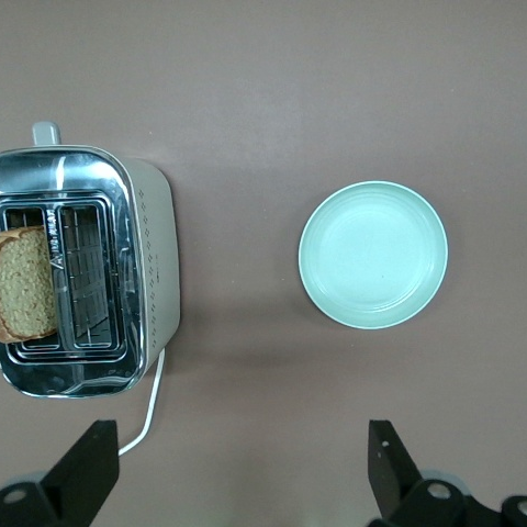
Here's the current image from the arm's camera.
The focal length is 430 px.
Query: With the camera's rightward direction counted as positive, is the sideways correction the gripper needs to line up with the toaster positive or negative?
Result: Negative.
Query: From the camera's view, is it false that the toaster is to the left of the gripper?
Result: No.
